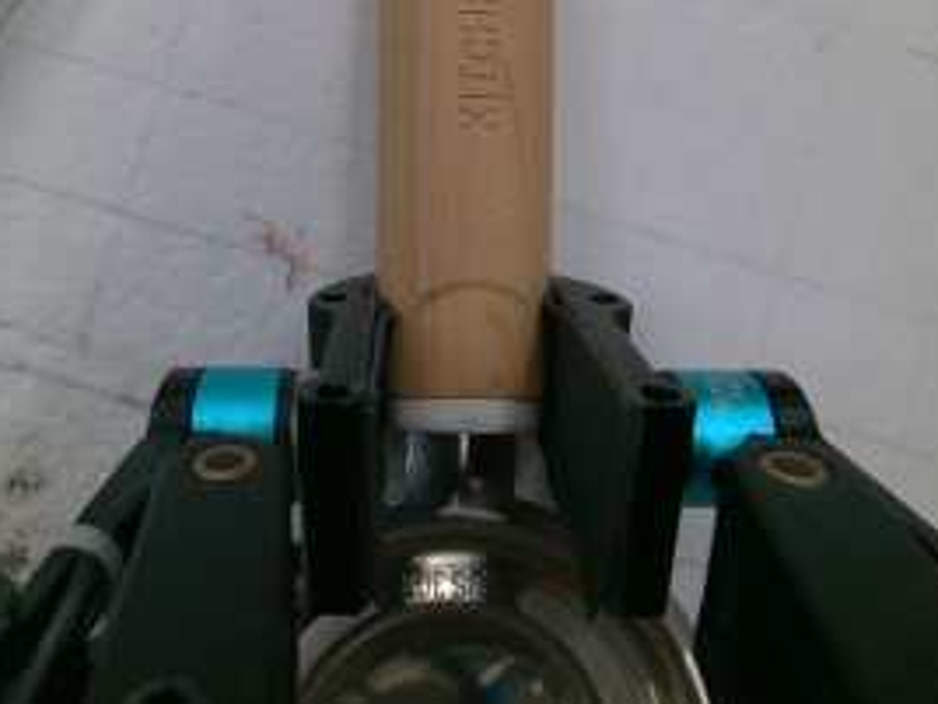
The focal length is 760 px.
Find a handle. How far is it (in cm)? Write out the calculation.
Pixel: (467, 148)
Edges: (379, 143), (551, 143)
Size in pixels = 551 - 379 = 172 px
True size: about 1.9 cm
Distance = focal length * true size / size in pixels = 760 * 1.9 / 172 = 8.4 cm
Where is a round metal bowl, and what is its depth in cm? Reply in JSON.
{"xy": [484, 656], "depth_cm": 8.5}
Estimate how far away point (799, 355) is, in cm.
11.2
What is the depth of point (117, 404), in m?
0.109
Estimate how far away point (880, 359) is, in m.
0.113
